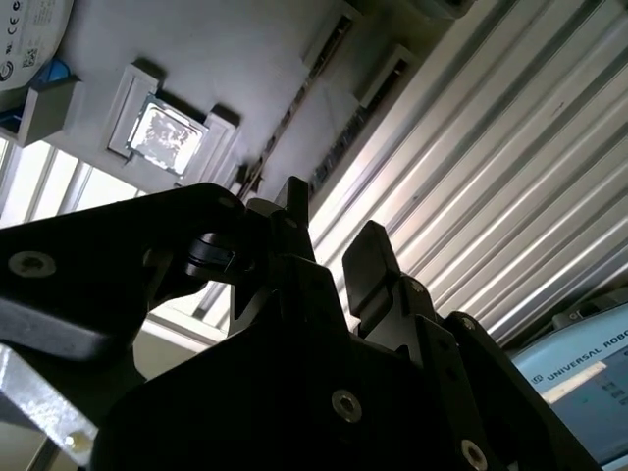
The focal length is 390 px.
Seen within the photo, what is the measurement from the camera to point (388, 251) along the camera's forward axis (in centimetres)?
13.4

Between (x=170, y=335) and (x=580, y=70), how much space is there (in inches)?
13.65

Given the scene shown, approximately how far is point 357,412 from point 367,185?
21.1 centimetres

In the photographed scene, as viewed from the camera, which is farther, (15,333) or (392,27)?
(392,27)

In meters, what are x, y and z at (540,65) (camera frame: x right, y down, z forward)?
(0.134, -0.100, 0.227)

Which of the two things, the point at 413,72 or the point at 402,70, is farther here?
the point at 413,72

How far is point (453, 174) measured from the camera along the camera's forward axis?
26.0 centimetres

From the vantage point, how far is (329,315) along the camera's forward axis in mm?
81

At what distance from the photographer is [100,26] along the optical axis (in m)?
0.201

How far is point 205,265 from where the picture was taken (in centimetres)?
10.1

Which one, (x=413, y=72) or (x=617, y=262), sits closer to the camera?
(x=413, y=72)

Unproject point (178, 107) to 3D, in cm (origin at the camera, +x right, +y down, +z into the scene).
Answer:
(-7.8, -7.4, 22.4)

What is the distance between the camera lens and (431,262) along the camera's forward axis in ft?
0.972

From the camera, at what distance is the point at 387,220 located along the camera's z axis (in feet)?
0.905

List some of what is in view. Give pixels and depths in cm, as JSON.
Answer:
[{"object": "ram", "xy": [289, 112], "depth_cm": 22.7}]

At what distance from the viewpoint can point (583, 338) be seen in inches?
11.50

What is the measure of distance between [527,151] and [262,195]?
0.579ft

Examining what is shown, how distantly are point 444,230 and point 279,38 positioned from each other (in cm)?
17.0
